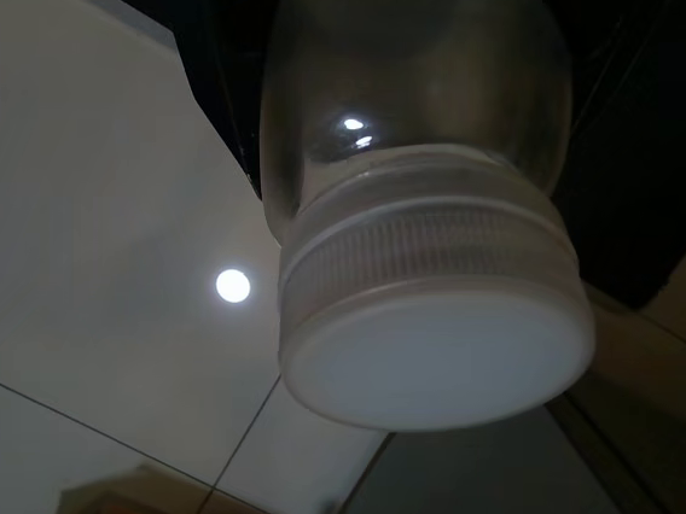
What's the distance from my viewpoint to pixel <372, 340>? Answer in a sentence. Relative to the camera, pixel <372, 340> sits at a depth of 2.5 in.
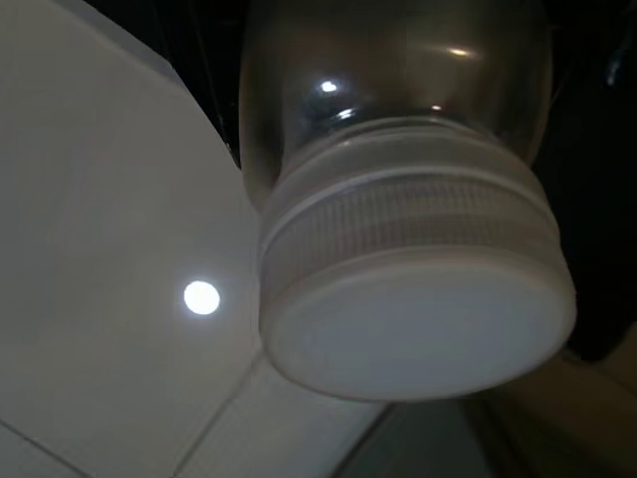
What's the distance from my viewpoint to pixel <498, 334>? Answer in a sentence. Relative to the camera, pixel <498, 334> sits at a depth of 2.6 in.
